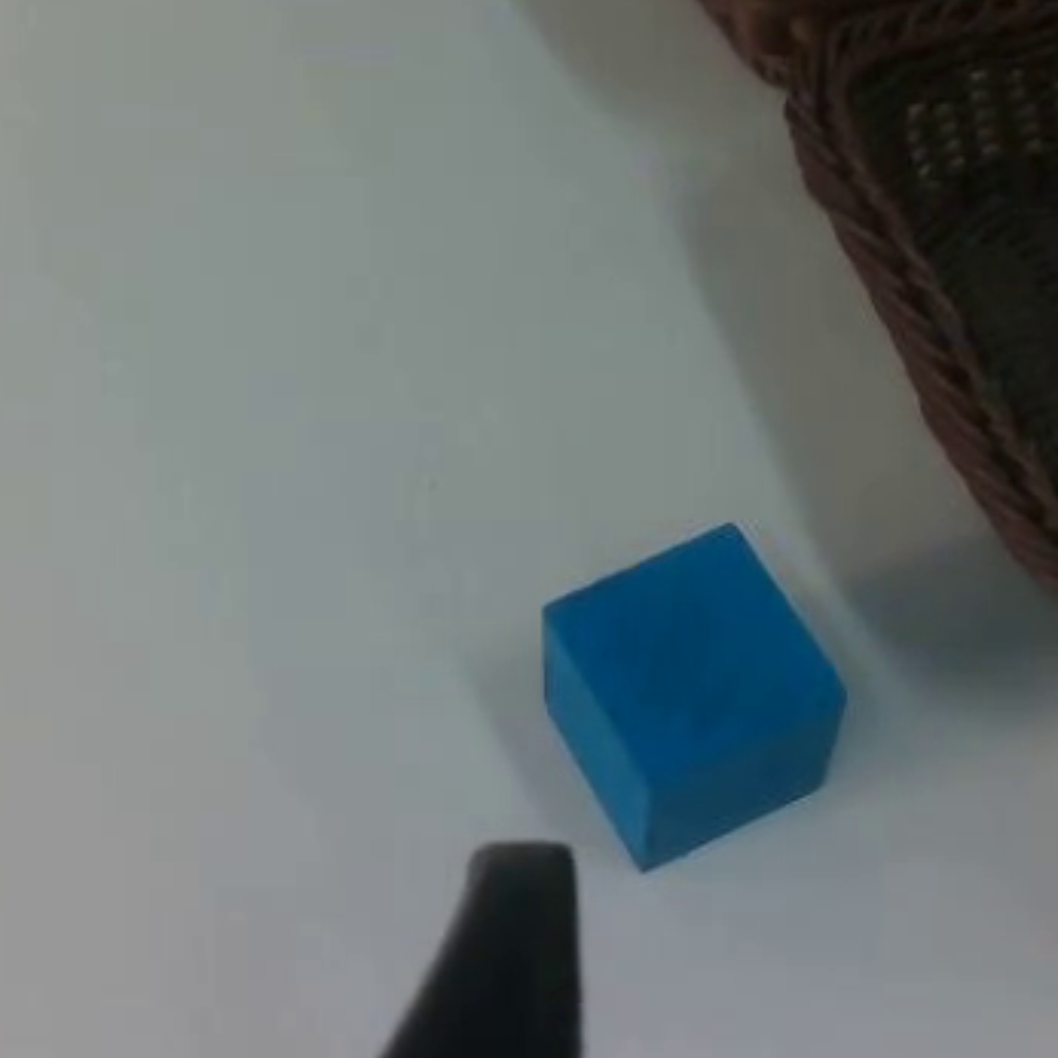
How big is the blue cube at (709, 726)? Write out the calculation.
Physical span ~ 6.5 cm
Edge pixels: (632, 570), (756, 819)
Span in the image = sqrt((756 - 632)**2 + (819 - 570)**2) = 278 px
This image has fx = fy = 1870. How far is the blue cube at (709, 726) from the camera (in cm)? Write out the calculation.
Distance = focal length * physical span / span in the image = 1870 * 6.5 / 278 = 43.7 cm
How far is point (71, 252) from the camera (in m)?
0.542
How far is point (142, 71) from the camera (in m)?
0.583
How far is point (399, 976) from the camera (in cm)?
41.7
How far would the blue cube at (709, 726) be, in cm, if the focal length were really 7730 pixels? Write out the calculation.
Distance = focal length * physical span / span in the image = 7730 * 6.5 / 278 = 180.7 cm
